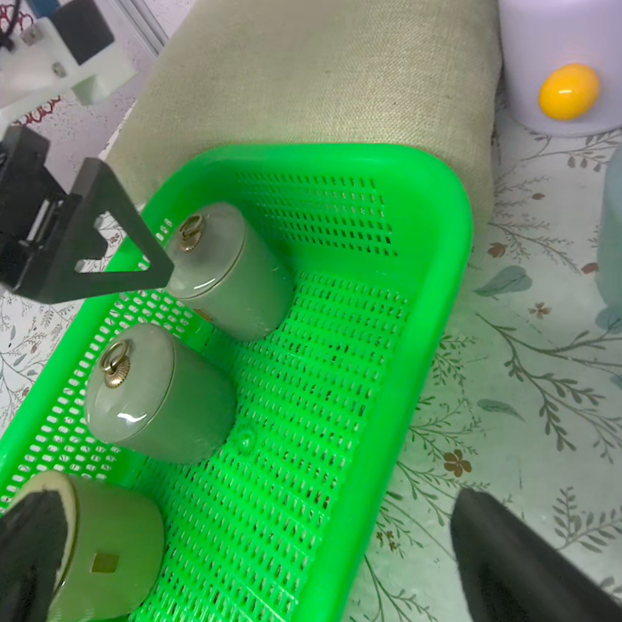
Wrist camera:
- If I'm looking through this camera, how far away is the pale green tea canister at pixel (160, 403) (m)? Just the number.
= 0.275
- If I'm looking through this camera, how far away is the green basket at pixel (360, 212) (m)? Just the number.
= 0.302
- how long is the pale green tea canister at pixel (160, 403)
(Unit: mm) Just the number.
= 110
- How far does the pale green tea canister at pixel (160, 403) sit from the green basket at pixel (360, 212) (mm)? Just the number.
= 185
